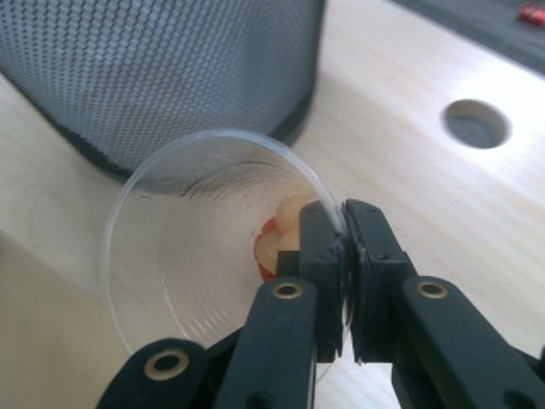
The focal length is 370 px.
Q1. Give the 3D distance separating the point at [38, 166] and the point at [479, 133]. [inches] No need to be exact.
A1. 13 in

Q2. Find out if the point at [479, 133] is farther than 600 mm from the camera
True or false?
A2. false

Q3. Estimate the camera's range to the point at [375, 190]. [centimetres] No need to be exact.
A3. 25 cm

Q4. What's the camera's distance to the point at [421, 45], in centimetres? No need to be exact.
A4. 32 cm

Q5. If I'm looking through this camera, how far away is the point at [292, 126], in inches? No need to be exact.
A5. 10 in

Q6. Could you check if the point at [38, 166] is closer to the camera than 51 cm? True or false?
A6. true

